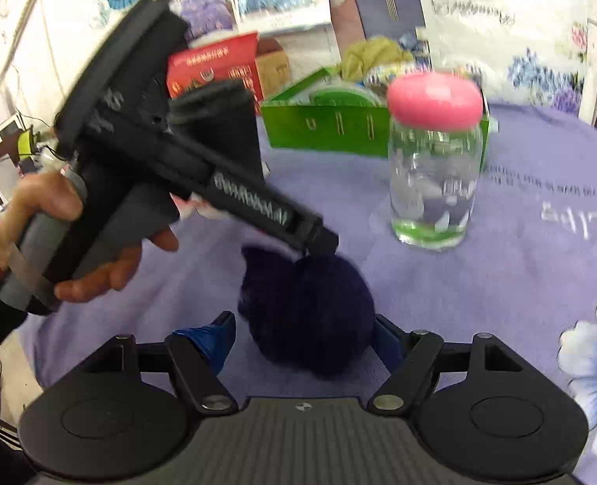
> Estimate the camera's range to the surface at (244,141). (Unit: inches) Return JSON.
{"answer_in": 10}
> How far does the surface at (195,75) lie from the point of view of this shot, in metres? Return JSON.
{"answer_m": 0.48}
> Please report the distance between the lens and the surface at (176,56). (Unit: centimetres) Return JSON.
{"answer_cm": 48}
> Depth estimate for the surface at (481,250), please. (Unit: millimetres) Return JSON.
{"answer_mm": 200}
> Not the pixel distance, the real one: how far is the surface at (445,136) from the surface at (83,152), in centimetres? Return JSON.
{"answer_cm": 20}
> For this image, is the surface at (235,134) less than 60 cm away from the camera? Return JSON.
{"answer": true}
